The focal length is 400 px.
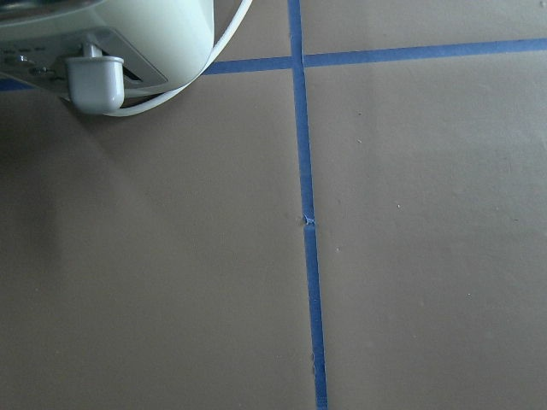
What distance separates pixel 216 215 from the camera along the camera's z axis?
0.335m

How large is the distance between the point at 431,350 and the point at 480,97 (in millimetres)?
219

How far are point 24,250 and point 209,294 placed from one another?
0.527 feet

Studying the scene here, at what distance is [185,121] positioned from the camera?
33.0 cm

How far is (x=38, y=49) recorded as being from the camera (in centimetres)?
18.8

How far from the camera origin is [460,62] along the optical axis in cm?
32.8

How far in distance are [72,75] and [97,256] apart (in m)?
0.184

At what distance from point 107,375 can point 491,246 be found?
1.139 feet

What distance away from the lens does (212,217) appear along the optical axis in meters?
0.335

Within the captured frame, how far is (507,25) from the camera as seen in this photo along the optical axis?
326 millimetres

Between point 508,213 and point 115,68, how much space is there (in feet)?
1.047

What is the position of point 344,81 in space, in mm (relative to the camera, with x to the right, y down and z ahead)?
(59, -104, 329)

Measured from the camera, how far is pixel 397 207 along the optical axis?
33.6cm

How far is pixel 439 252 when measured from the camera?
1.110 feet

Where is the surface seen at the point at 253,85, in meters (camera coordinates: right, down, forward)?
(-0.017, -0.100, 0.328)

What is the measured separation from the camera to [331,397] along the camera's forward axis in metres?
0.345

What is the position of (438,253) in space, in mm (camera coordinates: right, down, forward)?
(140, 39, 338)

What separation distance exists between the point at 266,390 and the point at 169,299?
0.115 m
